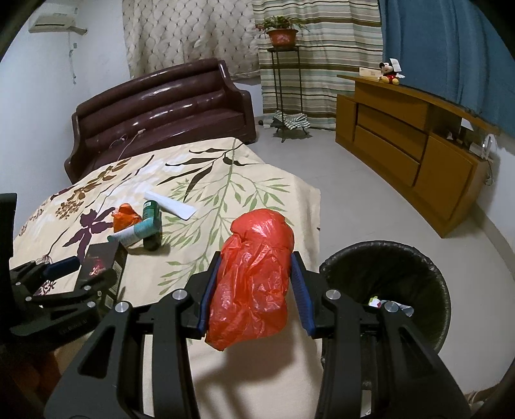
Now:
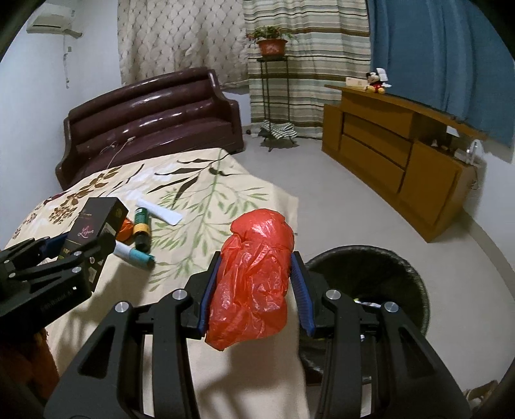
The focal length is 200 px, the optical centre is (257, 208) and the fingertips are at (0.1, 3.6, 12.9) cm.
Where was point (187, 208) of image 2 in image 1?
[201, 201]
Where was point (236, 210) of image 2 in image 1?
[255, 202]
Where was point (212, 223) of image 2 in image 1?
[229, 217]
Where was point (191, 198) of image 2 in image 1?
[205, 189]
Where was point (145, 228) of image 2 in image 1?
[154, 223]
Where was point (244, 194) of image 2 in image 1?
[263, 185]
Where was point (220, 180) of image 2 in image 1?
[236, 170]
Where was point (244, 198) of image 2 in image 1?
[263, 189]
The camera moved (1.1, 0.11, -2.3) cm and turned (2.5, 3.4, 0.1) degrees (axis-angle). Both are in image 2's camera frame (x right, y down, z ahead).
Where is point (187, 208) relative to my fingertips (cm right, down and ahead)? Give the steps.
Same point in image 1: (201, 201)
Lens distortion: small
Without the rotation = (201, 201) rotated by (-2.5, -3.4, -0.1) degrees = (188, 210)
Disparity in y = 210 − 208 = 2 px, too small to triangulate
Estimated depth ≈ 27.8 cm
Right of the camera ≈ -10.2 cm
Down from the camera ≈ 0.0 cm
From the fingertips = (right, down, depth) − fingertips = (-10.2, 0.0, 27.8) − (0.1, 3.6, 12.9) = (-10.3, -3.6, 14.9) cm
Would the fingertips close on that exact spot? no
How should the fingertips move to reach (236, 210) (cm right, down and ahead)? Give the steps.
Same point in image 1: (255, 202)
Lens distortion: small
Without the rotation = (255, 202) rotated by (-2.5, -3.4, -0.1) degrees = (243, 211)
Disparity in x = 243 − 236 = 7 px, too small to triangulate
Estimated depth ≈ 26.3 cm
Right of the camera = (x − centre x) × depth / focal length = (236 − 257) × 26.3 / 200 = -2.8 cm
Down from the camera = (y − centre y) × depth / focal length = (210 − 208) × 26.3 / 200 = 0.3 cm
From the fingertips = (right, down, depth) − fingertips = (-2.8, 0.3, 26.3) − (0.1, 3.6, 12.9) = (-2.9, -3.3, 13.4) cm
Would the fingertips close on that exact spot? no
